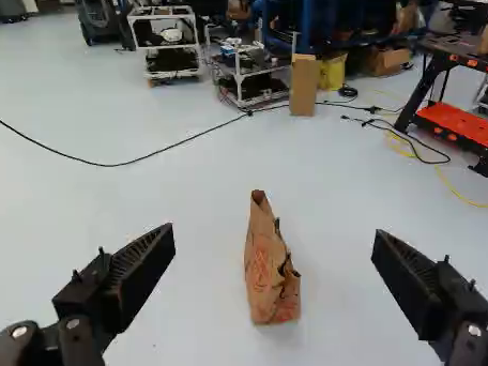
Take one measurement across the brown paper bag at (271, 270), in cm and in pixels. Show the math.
Physical size: about 45.7 cm
Opposite edges: (263, 191), (277, 323)
Size in the image = sqrt((277 - 263)^2 + (323 - 191)^2) = 133 px
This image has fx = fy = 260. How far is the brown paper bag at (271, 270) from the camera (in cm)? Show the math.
Depth = focal length * physical size / size in the image = 260 * 45.7 / 133 = 89.3 cm
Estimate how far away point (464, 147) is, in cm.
166.2
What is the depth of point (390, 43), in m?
2.88
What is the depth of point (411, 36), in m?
2.86
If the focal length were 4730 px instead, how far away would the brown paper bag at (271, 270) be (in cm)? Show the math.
Depth = focal length * physical size / size in the image = 4730 * 45.7 / 133 = 1625.3 cm
